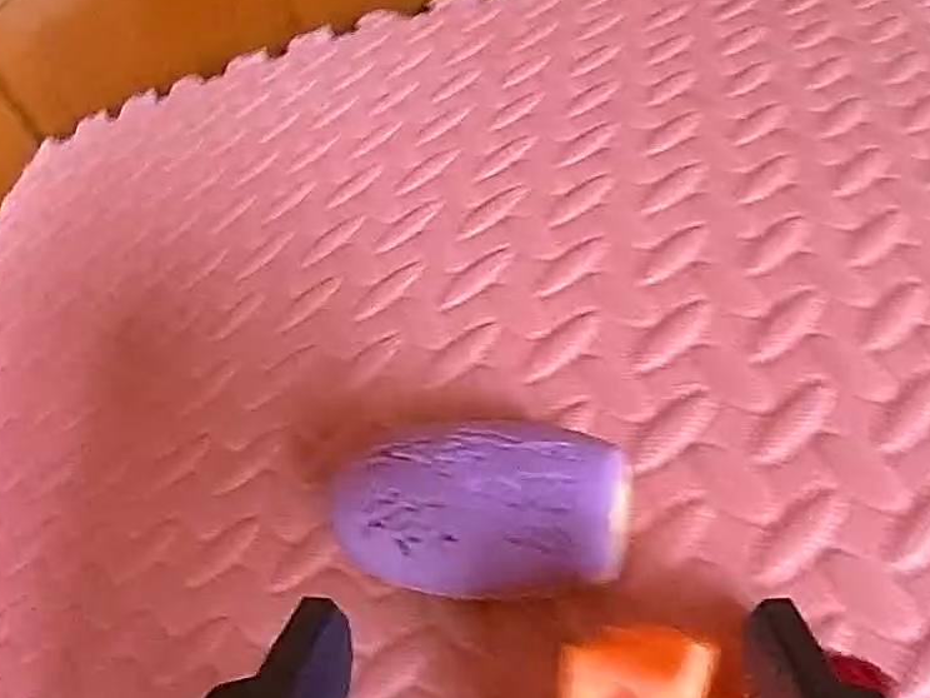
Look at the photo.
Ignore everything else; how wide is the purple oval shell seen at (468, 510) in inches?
1.6 in.
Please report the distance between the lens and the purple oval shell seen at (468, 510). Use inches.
6.5 in.
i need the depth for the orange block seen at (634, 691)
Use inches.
4.7 in.
